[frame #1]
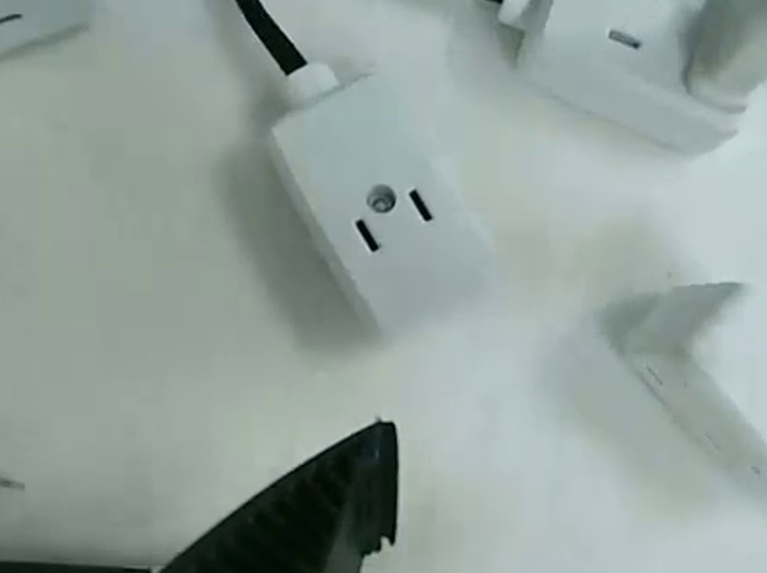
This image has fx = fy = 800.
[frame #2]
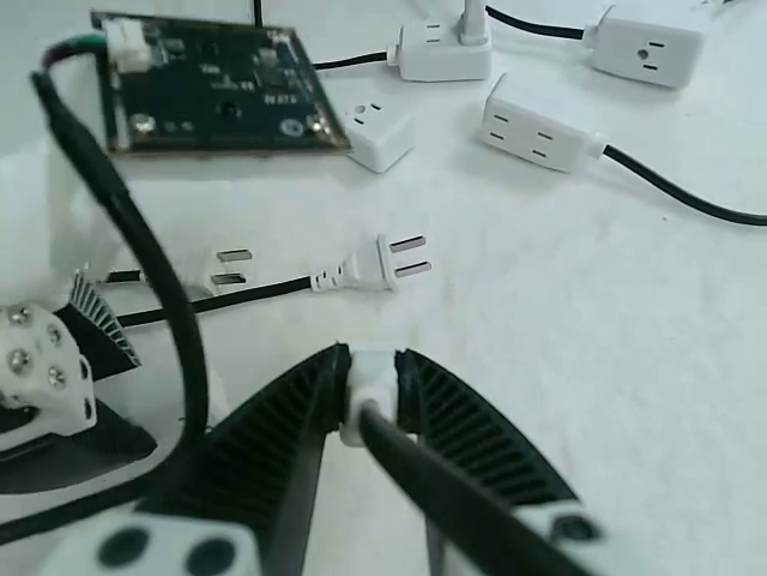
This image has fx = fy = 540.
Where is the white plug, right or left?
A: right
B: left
A

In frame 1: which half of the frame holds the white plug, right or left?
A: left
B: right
B

